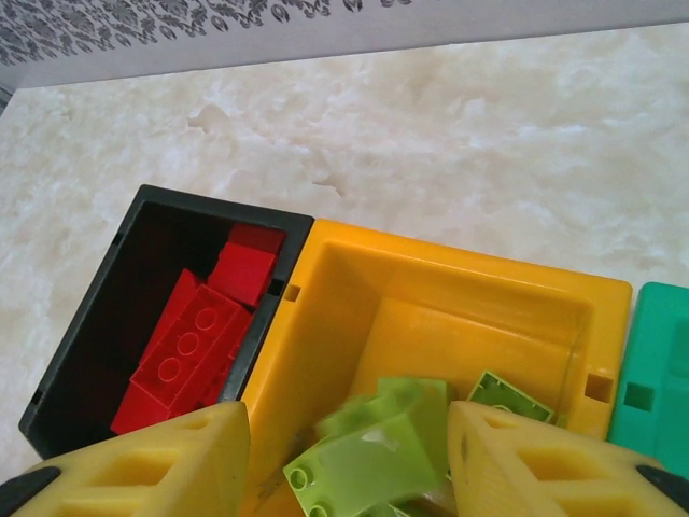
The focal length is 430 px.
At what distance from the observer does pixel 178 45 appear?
1.232 ft

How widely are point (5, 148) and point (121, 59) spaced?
0.208m

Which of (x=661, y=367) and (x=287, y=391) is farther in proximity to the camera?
(x=287, y=391)

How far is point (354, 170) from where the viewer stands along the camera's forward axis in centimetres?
28.5

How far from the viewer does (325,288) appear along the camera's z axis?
18.5 cm

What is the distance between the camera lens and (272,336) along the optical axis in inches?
6.75

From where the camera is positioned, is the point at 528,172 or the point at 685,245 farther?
the point at 528,172

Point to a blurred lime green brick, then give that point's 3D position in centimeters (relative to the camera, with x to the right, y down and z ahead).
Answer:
(371, 436), at (1.1, 6.7, 16.4)

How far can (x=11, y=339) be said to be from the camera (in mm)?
367

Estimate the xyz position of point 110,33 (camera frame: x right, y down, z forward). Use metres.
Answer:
(-0.216, -0.212, 0.387)

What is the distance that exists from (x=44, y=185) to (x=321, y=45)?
324 millimetres

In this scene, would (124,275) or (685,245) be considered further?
(124,275)

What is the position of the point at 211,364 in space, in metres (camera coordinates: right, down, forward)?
(-0.071, 0.054, 0.226)

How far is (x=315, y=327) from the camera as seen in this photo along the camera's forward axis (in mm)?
186

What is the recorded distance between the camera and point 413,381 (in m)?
0.184

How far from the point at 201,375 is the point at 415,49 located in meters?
0.261

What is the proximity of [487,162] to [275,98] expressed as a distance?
0.603 feet

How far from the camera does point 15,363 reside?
35.3cm
